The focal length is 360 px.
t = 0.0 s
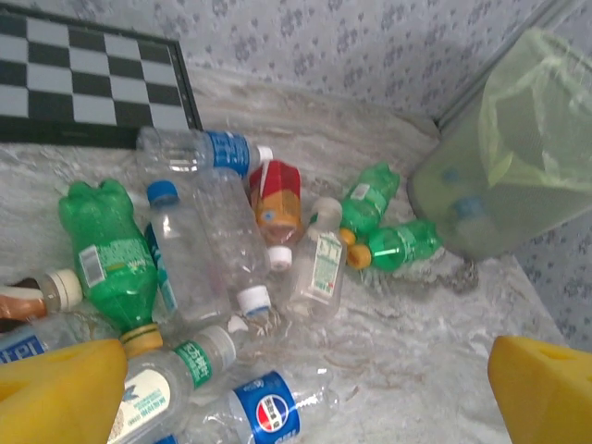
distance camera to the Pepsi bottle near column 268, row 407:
29.2 centimeters
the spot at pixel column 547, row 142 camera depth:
42.3 centimeters
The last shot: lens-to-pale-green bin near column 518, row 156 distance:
45.7 centimeters
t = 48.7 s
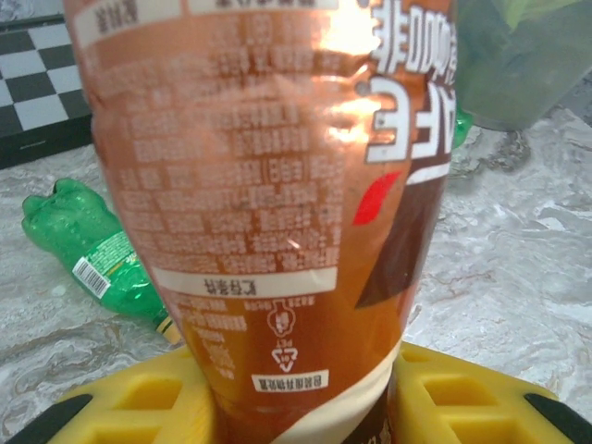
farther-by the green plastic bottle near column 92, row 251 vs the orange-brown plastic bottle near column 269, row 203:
22.1 centimeters
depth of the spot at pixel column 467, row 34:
45.4 centimeters
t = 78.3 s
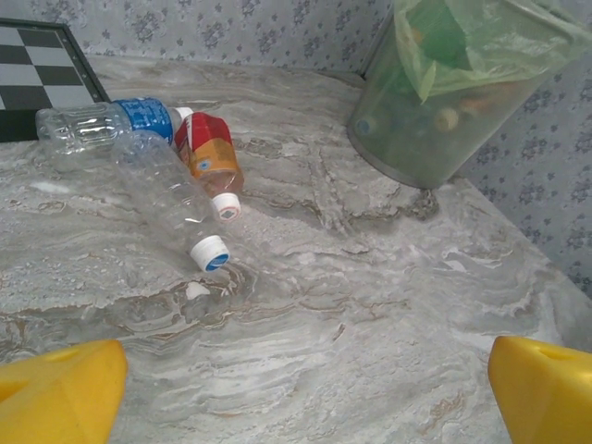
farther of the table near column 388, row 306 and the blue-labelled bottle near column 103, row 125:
the table
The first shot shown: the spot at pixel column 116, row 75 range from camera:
43.6 centimeters
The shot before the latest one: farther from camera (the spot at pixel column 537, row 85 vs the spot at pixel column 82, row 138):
the spot at pixel column 537, row 85
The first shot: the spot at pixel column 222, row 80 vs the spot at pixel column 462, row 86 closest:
the spot at pixel column 222, row 80
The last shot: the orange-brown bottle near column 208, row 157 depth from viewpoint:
38.7 centimeters
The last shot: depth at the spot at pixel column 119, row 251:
33.9 centimeters
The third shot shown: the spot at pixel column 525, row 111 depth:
68.0 centimeters
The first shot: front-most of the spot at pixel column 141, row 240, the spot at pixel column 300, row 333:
the spot at pixel column 141, row 240
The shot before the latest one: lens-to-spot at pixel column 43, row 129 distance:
35.1 centimeters
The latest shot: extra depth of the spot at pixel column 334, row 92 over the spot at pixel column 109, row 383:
66.2 centimeters
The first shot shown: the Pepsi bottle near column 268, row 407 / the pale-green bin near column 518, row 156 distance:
41.7 centimeters
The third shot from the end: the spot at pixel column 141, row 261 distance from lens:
31.3 centimeters
